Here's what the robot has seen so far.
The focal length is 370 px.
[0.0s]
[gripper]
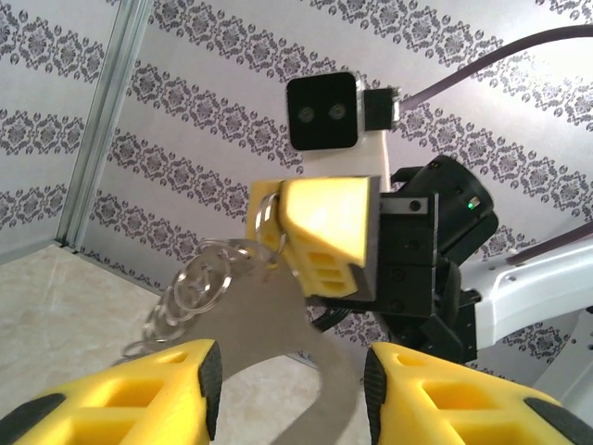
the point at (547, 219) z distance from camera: 647 mm
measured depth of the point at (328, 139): 205 mm
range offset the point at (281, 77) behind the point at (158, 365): 572 mm
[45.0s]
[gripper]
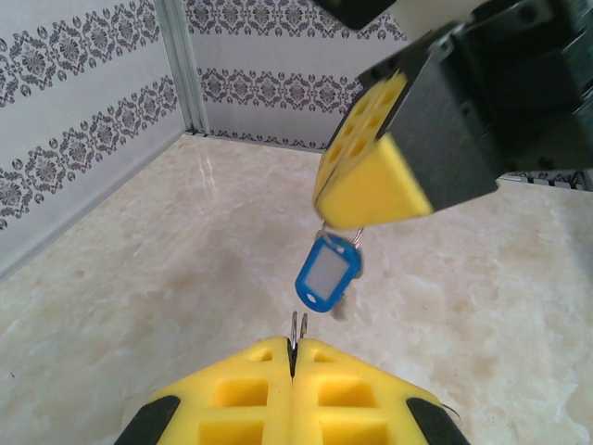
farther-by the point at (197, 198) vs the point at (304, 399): 502 mm
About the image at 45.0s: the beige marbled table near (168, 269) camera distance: 453 mm
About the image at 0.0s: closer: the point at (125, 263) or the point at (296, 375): The point at (296, 375)
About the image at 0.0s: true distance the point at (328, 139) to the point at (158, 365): 159 mm
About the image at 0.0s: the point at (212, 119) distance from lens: 680 mm
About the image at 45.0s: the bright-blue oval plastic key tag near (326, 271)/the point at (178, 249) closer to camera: The bright-blue oval plastic key tag near (326, 271)
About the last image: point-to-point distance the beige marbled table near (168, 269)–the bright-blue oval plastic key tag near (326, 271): 348 mm
